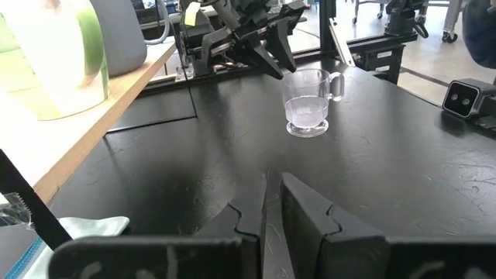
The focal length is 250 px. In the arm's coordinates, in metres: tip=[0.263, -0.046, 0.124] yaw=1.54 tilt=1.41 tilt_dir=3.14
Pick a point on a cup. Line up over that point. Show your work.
Cup: at (307, 94)
Spot straight below the gripper: below the image
Gap right in the image ~ 0.061 m
Gap up in the image ~ 0.252 m
Image right, in the arm's axes = (cos(yaw), sin(yaw)) = (cos(1.54), sin(1.54)) = (0.031, 1.000)
Image up, in the arm's axes = (-sin(yaw), cos(yaw)) = (-1.000, 0.031)
Move = gap right * image right + gap up * image up = 0.061 * (0.031, 1.000) + 0.252 * (-1.000, 0.031) = (-0.250, 0.069) m
Goal = tip + move = (0.263, -0.046) + (-0.250, 0.069) = (0.013, 0.023) m
Length of the move = sqrt((-0.250)**2 + 0.069**2) = 0.259 m
Lined up to begin with (within 0.02 m)? 0.259 >= 0.02, so no
